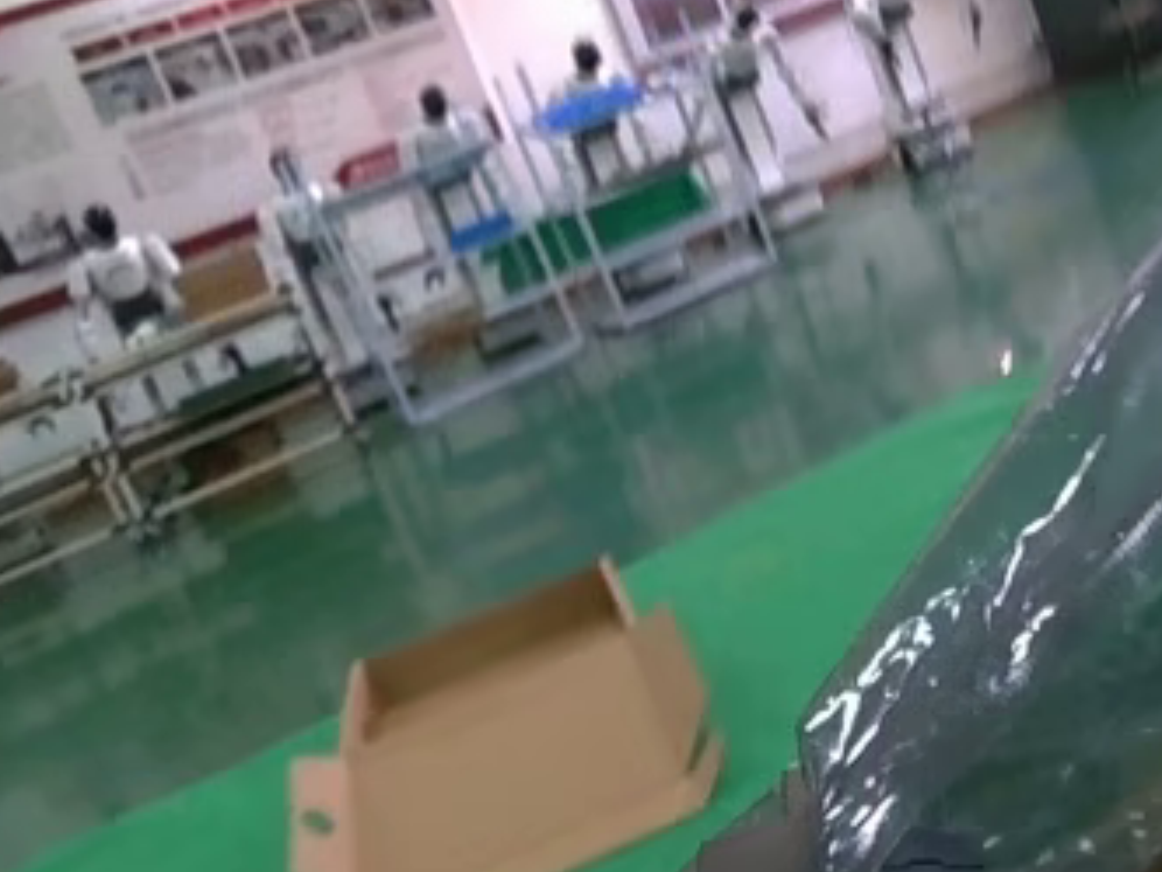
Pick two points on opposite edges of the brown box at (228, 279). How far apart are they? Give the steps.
Real size ≈ 43.3 cm
Endpoints: (183, 298), (264, 266)
Size in the image = √((264 - 183)² + (298 - 266)²) = 87 px
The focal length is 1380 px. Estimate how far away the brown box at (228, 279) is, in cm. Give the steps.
Distance from the camera = focal length × real size / size in the image = 1380 × 43.3 / 87 = 686.8 cm
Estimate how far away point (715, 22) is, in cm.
951.2
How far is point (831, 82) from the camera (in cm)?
948.7
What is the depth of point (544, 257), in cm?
734.4
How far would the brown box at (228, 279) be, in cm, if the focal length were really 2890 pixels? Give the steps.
Distance from the camera = focal length × real size / size in the image = 2890 × 43.3 / 87 = 1438.4 cm
